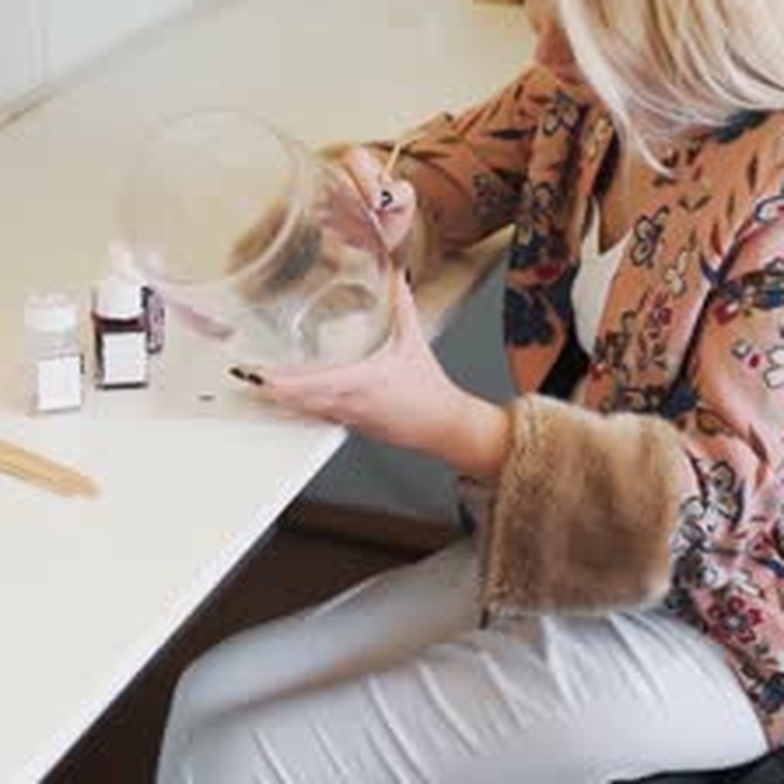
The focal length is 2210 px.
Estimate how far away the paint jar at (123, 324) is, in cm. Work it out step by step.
Edges: (116, 274), (123, 389)
Physical span ~ 7.9 cm
Span in the image = sqrt((123 - 116)**2 + (389 - 274)**2) = 115 px
Depth = focal length * physical span / span in the image = 2210 * 7.9 / 115 = 151.8 cm
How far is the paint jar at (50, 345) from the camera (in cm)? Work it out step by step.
Edges: (50, 292), (59, 411)
Physical span ~ 8.0 cm
Span in the image = sqrt((59 - 50)**2 + (411 - 292)**2) = 119 px
Depth = focal length * physical span / span in the image = 2210 * 8.0 / 119 = 148.6 cm
